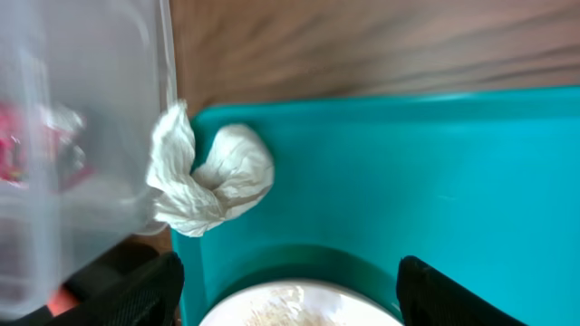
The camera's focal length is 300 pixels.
how far do the fingers have to go forward to get to the white plate seen at (288,302)
In mm, please. No need to be exact. Write numbers in words.
Seventy-one millimetres
